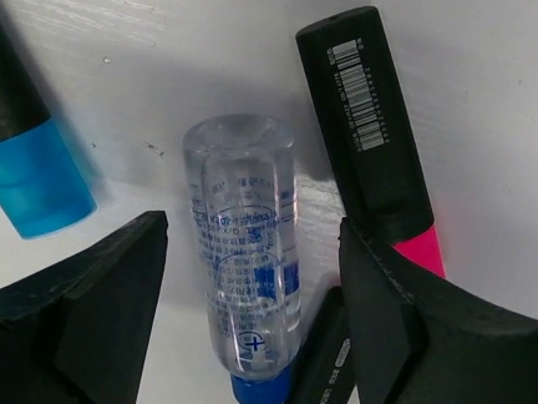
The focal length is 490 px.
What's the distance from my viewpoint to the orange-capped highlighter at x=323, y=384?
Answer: 19.0 centimeters.
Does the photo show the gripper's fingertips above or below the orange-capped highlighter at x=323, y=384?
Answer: Above.
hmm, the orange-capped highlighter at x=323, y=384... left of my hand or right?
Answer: Right.
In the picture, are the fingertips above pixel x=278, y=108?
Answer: No.
